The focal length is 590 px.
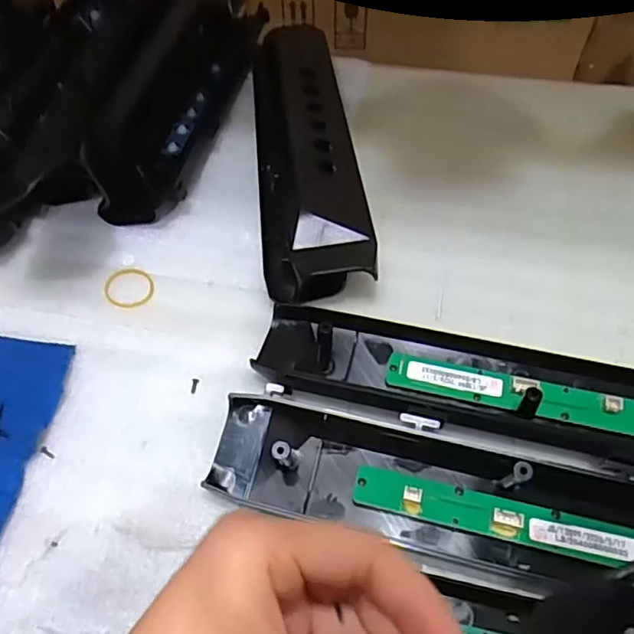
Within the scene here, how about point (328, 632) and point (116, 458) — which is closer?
point (328, 632)

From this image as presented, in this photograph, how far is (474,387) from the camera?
30.8 cm

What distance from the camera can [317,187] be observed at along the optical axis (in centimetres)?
35.8

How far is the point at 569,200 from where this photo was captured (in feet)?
1.324

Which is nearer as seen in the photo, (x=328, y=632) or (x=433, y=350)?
(x=328, y=632)

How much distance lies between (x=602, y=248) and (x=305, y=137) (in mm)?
204

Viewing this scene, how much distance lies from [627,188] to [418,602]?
1.124ft

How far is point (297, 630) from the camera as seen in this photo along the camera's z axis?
0.637 ft

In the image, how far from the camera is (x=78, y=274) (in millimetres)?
368

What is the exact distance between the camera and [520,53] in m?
0.979

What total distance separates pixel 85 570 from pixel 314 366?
5.71 inches

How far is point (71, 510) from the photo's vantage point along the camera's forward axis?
0.927ft

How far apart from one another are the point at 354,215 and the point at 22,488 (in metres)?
0.226

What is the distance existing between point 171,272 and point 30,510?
155 millimetres

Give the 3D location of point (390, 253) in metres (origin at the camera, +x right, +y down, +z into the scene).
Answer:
(0.047, -0.040, 0.374)

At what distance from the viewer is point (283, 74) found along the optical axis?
1.395 feet

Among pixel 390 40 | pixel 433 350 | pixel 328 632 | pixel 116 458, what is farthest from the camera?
pixel 390 40

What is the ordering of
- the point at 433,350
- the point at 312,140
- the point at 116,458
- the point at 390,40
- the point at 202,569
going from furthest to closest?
the point at 390,40 → the point at 312,140 → the point at 433,350 → the point at 116,458 → the point at 202,569

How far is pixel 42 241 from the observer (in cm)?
38.6

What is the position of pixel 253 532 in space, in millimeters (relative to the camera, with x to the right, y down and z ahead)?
(-19, 65, 179)

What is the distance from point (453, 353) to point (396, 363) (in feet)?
0.118

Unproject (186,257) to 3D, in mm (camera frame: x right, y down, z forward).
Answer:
(-83, -38, 375)
